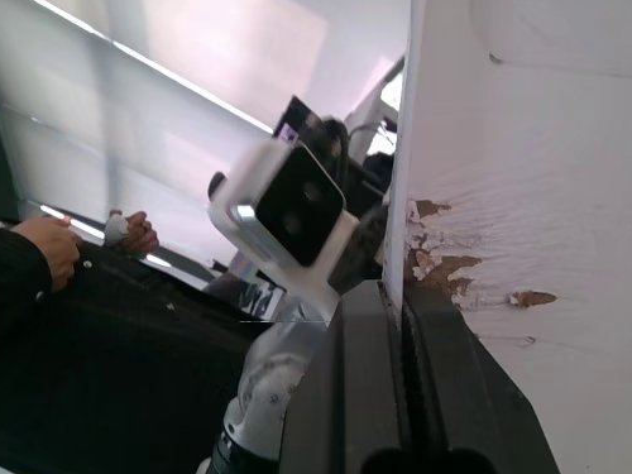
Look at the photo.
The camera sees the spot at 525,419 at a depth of 0.064 metres.
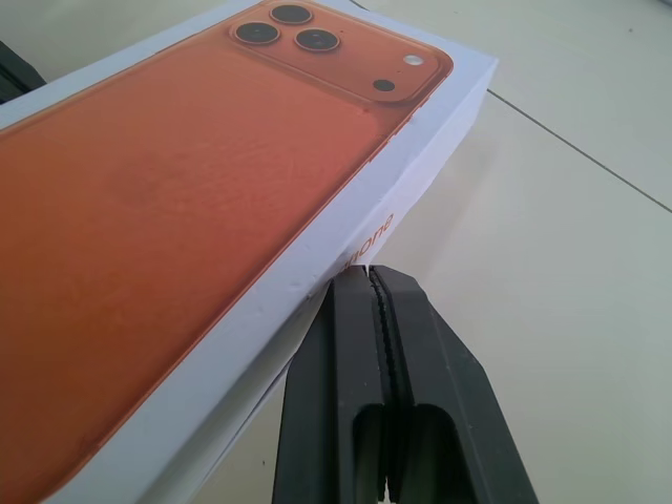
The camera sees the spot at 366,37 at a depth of 0.143 metres.
